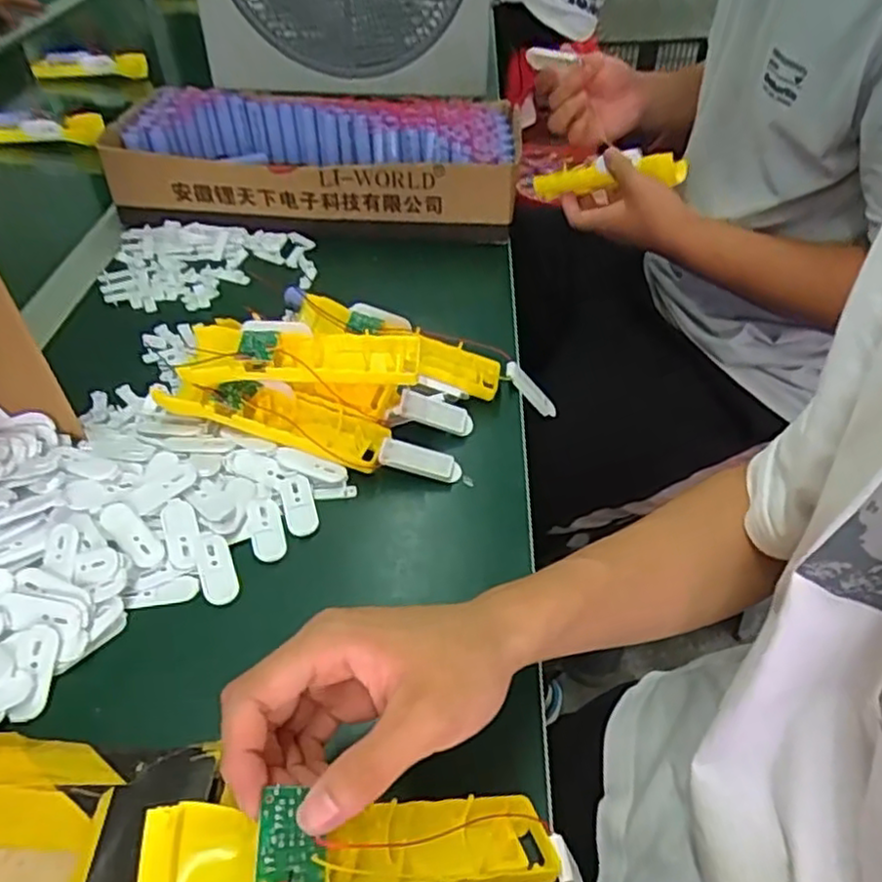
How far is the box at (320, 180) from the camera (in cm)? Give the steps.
Endpoints: (97, 149), (516, 167)
Actual size ≈ 47.0 cm
Size in the image = √((516 − 97)² + (167 − 149)²) = 419 px
Focal length ≈ 700 px
Distance from the camera = focal length × actual size / size in the image = 700 × 47.0 / 419 = 78.5 cm
